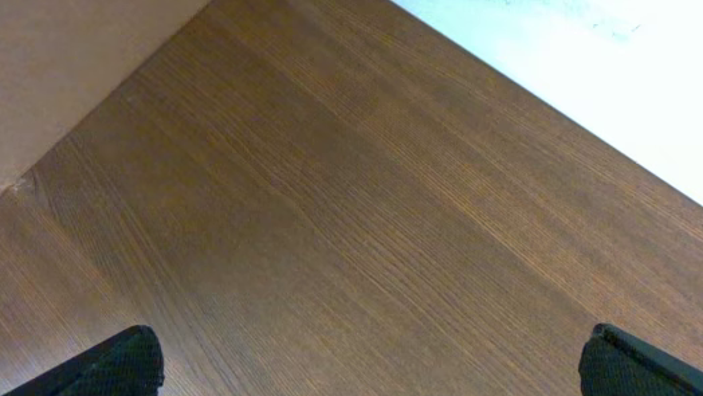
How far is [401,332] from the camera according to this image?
39.6 centimetres

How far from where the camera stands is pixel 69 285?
0.455 m

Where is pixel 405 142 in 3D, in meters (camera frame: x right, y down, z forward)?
(0.057, -0.057, 0.450)

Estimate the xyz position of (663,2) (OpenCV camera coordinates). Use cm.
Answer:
(20.3, -12.8, 26.6)

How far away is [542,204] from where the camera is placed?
0.411 metres

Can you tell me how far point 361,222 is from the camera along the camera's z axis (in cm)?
43.1

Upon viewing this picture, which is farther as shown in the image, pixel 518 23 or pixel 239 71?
pixel 239 71

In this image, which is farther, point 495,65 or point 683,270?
point 495,65

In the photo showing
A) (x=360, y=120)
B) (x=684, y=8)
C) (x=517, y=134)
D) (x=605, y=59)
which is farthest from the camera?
(x=360, y=120)

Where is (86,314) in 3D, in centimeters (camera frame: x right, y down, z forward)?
(-25.9, 11.4, 44.3)

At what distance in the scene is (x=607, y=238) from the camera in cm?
39.4

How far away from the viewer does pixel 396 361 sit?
38.9 cm

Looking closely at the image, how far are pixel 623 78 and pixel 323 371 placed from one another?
0.359m

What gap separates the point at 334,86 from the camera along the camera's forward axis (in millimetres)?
481

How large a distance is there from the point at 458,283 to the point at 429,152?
13.5 centimetres

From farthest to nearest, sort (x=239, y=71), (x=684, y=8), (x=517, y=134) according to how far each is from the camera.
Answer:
(x=239, y=71), (x=517, y=134), (x=684, y=8)

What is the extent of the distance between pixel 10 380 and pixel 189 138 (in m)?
0.285

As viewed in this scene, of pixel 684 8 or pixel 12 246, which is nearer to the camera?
pixel 684 8

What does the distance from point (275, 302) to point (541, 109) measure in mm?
331

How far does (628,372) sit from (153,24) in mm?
556

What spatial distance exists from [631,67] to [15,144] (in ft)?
1.941

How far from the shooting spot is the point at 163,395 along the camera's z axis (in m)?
0.410

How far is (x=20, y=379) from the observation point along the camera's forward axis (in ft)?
1.423
